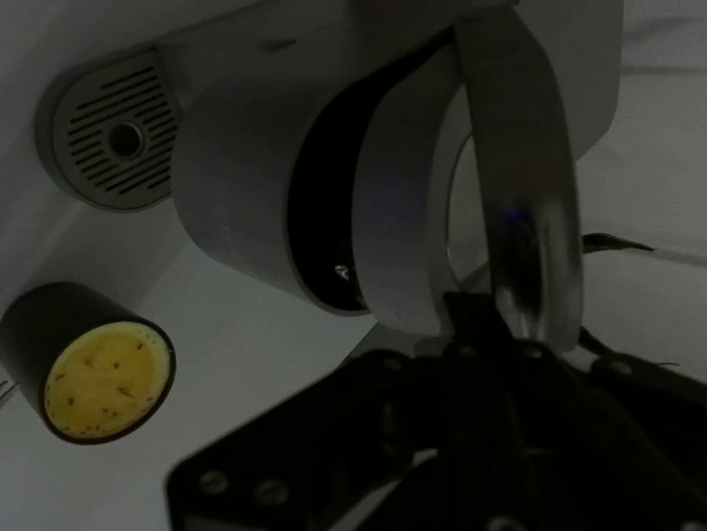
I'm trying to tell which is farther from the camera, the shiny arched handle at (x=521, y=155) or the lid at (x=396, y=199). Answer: the lid
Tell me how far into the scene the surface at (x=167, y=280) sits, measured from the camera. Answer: 494mm
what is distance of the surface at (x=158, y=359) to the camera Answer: 393mm
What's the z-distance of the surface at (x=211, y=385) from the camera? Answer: 561mm
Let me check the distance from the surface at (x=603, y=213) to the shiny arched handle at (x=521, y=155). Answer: 738mm
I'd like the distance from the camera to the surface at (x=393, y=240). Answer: 198mm
